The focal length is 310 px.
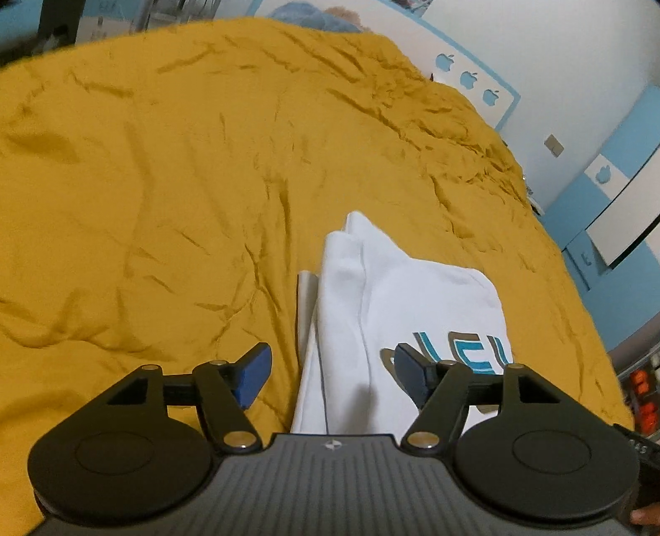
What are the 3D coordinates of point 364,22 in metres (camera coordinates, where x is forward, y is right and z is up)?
(1.244, 0.174, 1.279)

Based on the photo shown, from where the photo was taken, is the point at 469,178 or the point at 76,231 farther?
the point at 469,178

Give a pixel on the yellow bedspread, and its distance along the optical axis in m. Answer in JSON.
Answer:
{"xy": [163, 183], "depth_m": 0.237}

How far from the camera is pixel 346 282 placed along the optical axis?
0.727 feet

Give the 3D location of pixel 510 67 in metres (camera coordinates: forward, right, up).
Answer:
(1.328, 1.060, 1.197)

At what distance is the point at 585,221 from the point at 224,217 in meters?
2.272

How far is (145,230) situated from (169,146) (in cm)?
12.4

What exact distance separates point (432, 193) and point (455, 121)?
76.9 cm

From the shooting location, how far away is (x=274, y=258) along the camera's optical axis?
251 mm

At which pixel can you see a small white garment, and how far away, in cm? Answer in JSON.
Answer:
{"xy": [397, 305], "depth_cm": 25.8}

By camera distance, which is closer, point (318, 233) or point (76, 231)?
point (76, 231)

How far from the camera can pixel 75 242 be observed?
16.1cm

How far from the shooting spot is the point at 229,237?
24.2 cm

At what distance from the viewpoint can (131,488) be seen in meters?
0.039

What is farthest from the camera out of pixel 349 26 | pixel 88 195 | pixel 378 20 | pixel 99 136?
pixel 378 20

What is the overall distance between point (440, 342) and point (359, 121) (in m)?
0.584

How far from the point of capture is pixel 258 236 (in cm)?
25.8

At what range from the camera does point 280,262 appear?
0.250 meters

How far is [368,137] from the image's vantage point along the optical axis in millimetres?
603
